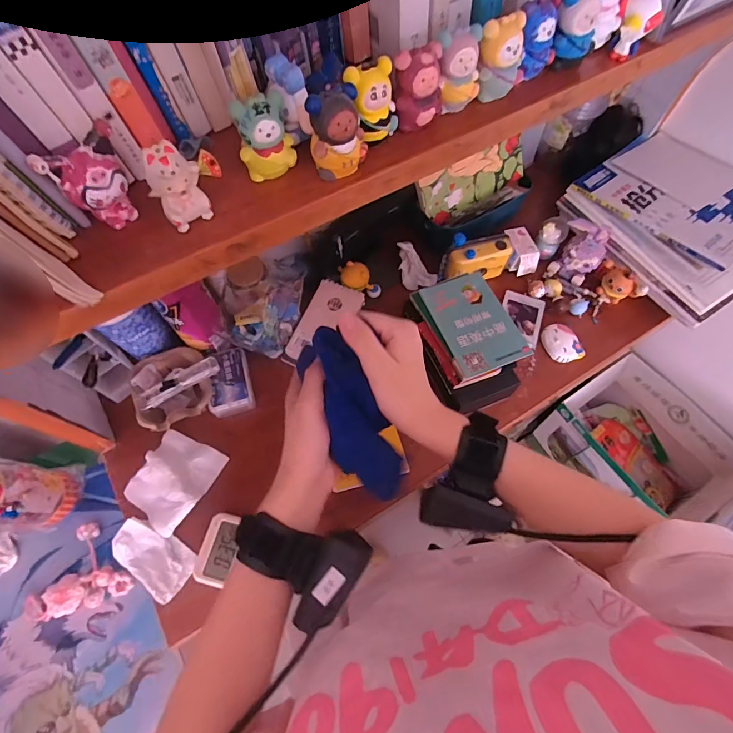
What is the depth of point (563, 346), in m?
0.634
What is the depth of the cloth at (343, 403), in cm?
35.3
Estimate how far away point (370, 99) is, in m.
0.285
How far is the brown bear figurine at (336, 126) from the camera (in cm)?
29.0
